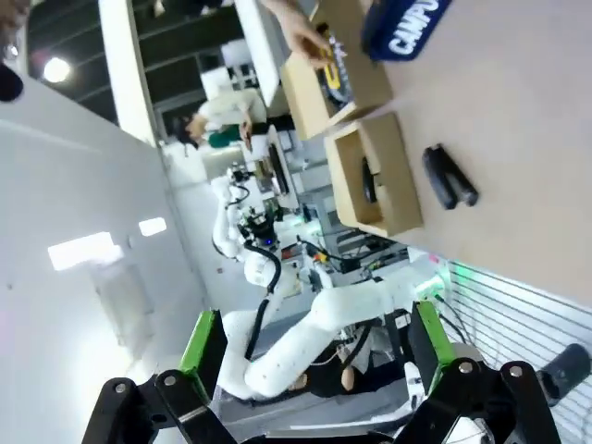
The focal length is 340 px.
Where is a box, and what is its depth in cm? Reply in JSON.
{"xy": [375, 139], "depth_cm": 62.6}
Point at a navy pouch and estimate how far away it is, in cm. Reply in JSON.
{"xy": [400, 27], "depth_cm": 43.4}
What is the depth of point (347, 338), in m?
2.472
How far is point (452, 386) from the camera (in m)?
0.086
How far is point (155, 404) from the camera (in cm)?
8.6
